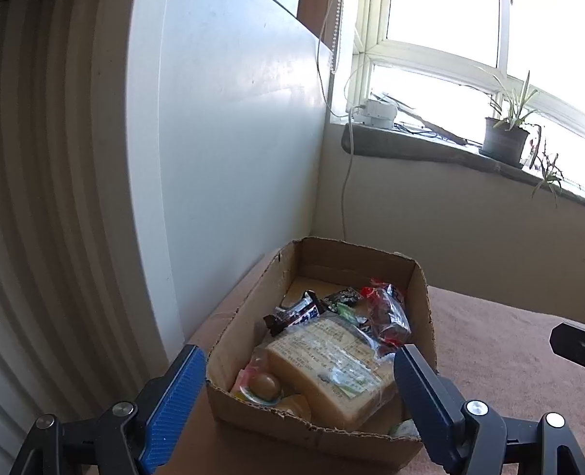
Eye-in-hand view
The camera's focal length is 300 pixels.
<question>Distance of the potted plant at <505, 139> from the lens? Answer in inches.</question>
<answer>It's roughly 24.7 inches from the lens.</answer>
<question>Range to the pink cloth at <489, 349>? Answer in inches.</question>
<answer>Approximately 11.6 inches.</answer>
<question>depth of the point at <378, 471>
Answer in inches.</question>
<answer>6.6 inches.</answer>
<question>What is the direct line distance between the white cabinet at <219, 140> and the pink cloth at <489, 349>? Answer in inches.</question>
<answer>Looks like 15.9 inches.</answer>
